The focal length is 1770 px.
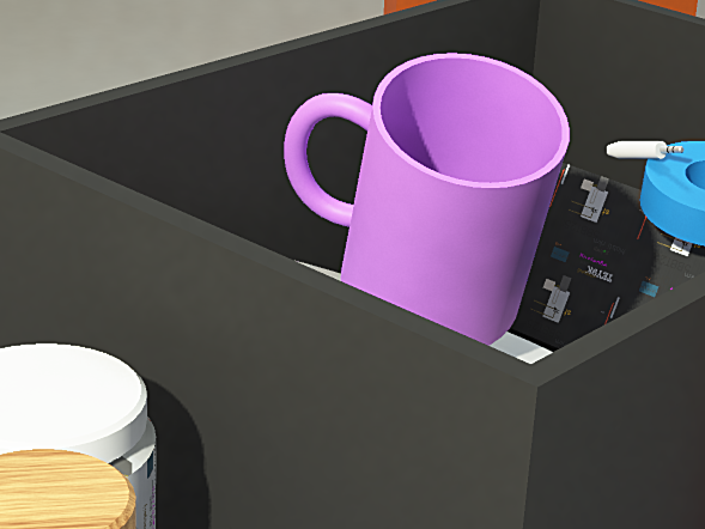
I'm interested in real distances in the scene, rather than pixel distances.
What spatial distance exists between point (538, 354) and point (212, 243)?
0.220 meters

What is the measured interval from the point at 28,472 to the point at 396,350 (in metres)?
0.131

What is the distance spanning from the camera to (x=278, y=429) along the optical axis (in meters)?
0.655

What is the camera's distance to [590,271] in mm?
910

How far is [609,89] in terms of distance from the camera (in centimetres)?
98.9

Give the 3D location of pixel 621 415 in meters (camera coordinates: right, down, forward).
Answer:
(0.093, 0.053, 0.611)

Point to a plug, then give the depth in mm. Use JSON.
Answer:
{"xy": [642, 150], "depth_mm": 874}

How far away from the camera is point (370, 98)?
0.918 m

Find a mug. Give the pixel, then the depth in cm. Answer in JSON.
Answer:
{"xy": [430, 216], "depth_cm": 71.1}

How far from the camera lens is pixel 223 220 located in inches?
33.98

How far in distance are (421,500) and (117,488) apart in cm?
12.0

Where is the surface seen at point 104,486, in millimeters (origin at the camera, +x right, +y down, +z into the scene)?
(-76, 68, 543)

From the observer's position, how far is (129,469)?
62.9 cm

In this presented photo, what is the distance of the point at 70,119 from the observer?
30.24 inches

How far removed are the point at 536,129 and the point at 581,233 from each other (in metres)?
0.173

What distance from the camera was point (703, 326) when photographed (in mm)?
636
